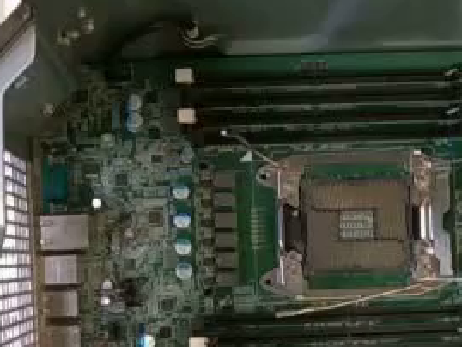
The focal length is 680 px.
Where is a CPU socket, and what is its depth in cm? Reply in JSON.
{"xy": [359, 215], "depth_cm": 35.7}
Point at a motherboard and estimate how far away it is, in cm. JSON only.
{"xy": [337, 268], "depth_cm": 35.7}
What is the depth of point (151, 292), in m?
0.359
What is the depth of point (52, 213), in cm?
34.3
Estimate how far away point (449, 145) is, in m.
0.356
